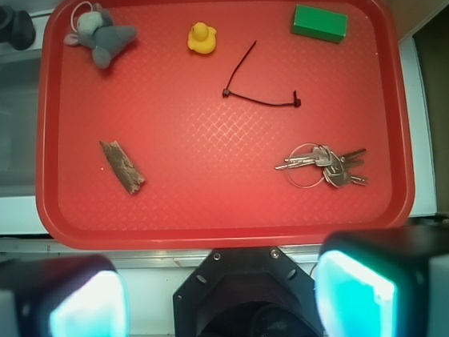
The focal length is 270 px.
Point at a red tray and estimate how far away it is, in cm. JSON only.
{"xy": [221, 230], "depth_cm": 28.1}
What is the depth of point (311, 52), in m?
0.30
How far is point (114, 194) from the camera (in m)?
0.29
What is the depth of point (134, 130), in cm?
29.2
